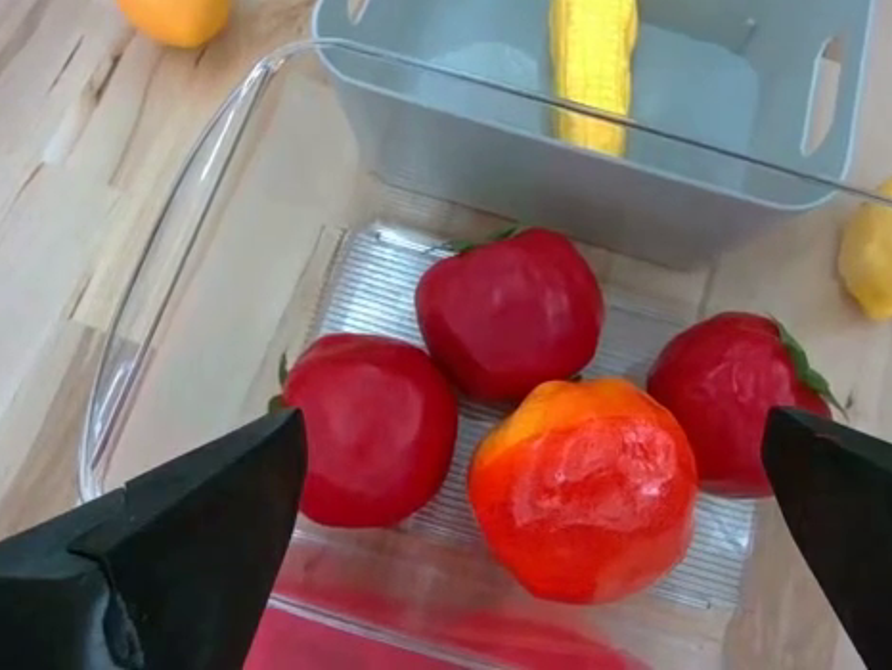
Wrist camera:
A crop window is centered on the orange oval fruit located at (580, 471). To re-center it on the red round fruit located at (368, 389), which way should it slide, right or left? -> Left.
To slide the red round fruit located at (368, 389) toward the orange oval fruit located at (580, 471), which way should I push it, right or left, from the camera's view? -> Right.
